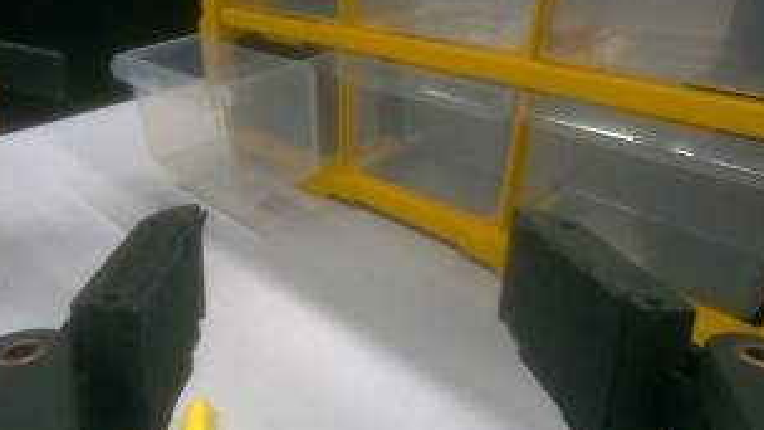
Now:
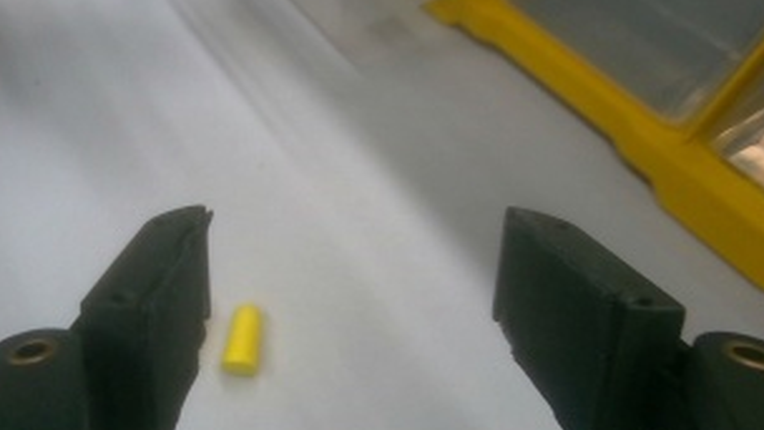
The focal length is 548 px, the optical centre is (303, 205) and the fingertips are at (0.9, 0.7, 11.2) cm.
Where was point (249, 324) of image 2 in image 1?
[201, 413]
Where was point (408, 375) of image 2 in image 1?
out of view
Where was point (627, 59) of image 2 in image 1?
[449, 190]
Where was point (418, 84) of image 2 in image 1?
[311, 238]
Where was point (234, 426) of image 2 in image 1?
out of view
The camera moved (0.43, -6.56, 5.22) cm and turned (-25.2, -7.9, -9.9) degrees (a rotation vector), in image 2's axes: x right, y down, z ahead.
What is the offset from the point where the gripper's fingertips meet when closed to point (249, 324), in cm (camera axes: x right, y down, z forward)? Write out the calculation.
Match in image 1: (201, 413)
Lens distortion: small
With the camera's turn undone = (201, 413) rotated by (25.2, 7.9, 9.9) degrees = (271, 150)
Disparity in y = 150 - 324 = -174 px
Pixels from centre = 150 - 205 = -55 px
Depth = (focal length * move down - pixels from centre * move ahead) / disparity = (548 * (-6.56) - (-55) * 5.22) / (-174) = (-3594.88 - (-287.1)) / (-174) = -3307.78 / (-174) = 19.0 cm
Right of the camera = (x - centre x) * depth / focal length = (249 - 303) * 19.0 / 548 = -1.9 cm
Down from the camera = (y - centre y) * depth / focal length = (324 - 205) * 19.0 / 548 = 4.1 cm
From the fingertips = (right, down, depth) - fingertips = (-1.9, 4.1, 19.0) - (0.9, 0.7, 11.2) = (-2.8, 3.4, 7.8) cm
If I closed now, would that point be between the fingertips? no
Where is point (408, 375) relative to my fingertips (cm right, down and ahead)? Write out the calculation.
Match in image 1: out of view, so can't triangulate
Estimated depth ~ 19.1 cm
Right of the camera = (x - centre x) * depth / focal length = (408 - 303) * 19.1 / 548 = 3.7 cm
Down from the camera = (y - centre y) * depth / focal length = (375 - 205) * 19.1 / 548 = 5.9 cm
From the fingertips = (right, down, depth) - fingertips = (3.7, 5.9, 19.1) - (0.9, 0.7, 11.2) = (2.8, 5.2, 7.9) cm
If I closed now, would that point be between the fingertips? no
